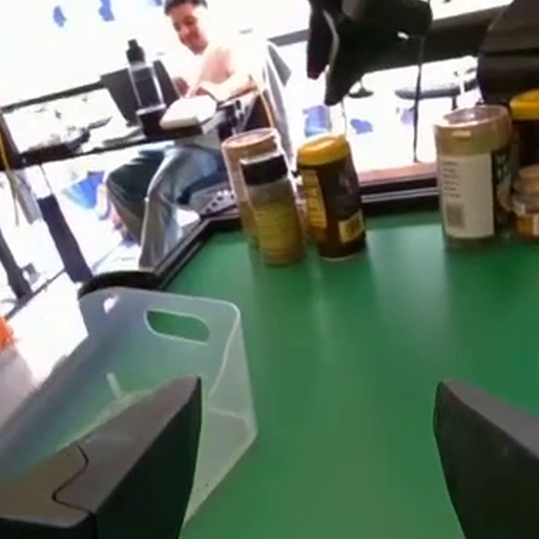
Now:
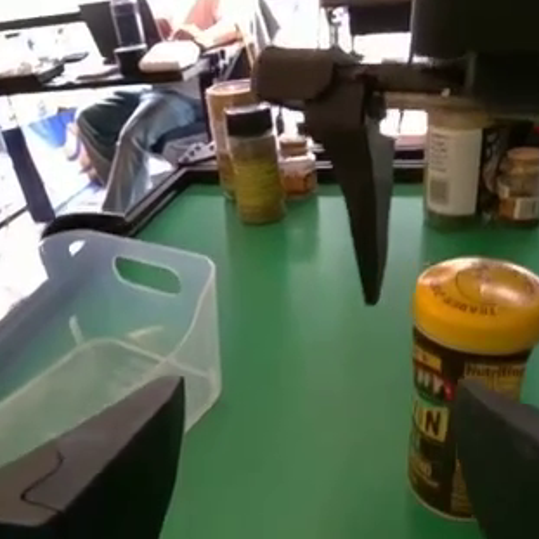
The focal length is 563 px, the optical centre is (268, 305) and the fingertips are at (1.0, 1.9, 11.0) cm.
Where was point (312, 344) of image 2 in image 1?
[342, 378]
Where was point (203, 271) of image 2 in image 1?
[229, 317]
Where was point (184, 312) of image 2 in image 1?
[214, 359]
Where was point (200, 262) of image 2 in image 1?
[225, 308]
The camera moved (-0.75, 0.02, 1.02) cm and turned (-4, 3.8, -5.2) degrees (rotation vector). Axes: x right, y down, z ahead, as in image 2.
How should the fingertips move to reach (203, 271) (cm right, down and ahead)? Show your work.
Same point in image 1: (229, 317)
Lens distortion: small
Corrected for the turn = (229, 317) rotated by (4, -3.8, 5.2) degrees = (192, 272)
Disparity in x = 192 − 203 = -11 px
Pixels from centre = 192 − 268 = -76 px
Depth = (focal length × move right − pixels from centre × move ahead) / disparity = (563 × (-0.75) − (-76) × 1.02) / (-11) = (-422.25 − (-77.52)) / (-11) = -344.73 / (-11) = 31.3 cm
Right of the camera = (x − centre x) × depth / focal length = (203 − 268) × 31.3 / 563 = -3.6 cm
Down from the camera = (y − centre y) × depth / focal length = (271 − 305) × 31.3 / 563 = -1.9 cm
Offset = (right, down, depth) − fingertips = (-3.6, -1.9, 31.3) − (1.0, 1.9, 11.0) = (-4.6, -3.8, 20.3) cm
Between the fingers? no
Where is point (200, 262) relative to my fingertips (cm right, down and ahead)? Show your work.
Same point in image 1: (225, 308)
Lens distortion: small
Corrected for the turn = (225, 308) rotated by (4, -3.8, 5.2) degrees = (189, 263)
Disparity in x = 189 − 200 = -11 px
Pixels from centre = 189 − 268 = -79 px
Depth = (focal length × move right − pixels from centre × move ahead) / disparity = (563 × (-0.75) − (-79) × 1.02) / (-11) = (-422.25 − (-80.58)) / (-11) = -341.67 / (-11) = 31.1 cm
Right of the camera = (x − centre x) × depth / focal length = (200 − 268) × 31.1 / 563 = -3.8 cm
Down from the camera = (y − centre y) × depth / focal length = (262 − 305) × 31.1 / 563 = -2.4 cm
Offset = (right, down, depth) − fingertips = (-3.8, -2.4, 31.1) − (1.0, 1.9, 11.0) = (-4.8, -4.3, 20.1) cm
Between the fingers? no
